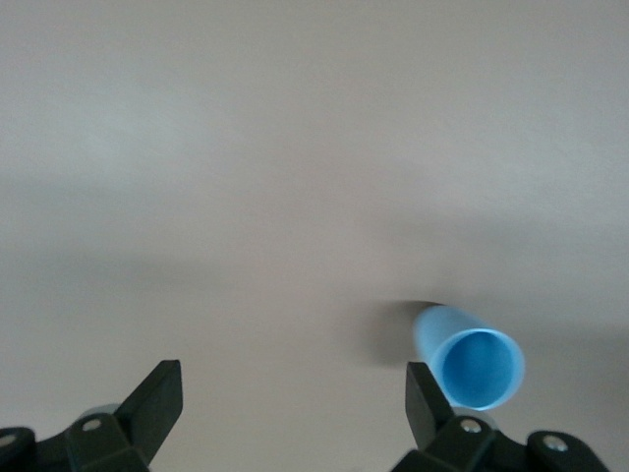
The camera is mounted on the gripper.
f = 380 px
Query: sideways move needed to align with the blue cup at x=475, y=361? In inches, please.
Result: For the blue cup at x=475, y=361: 6.7 in right.
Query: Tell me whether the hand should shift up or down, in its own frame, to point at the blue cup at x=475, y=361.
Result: You'd move down.
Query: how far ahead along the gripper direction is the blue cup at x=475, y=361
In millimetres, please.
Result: Around 218 mm forward.
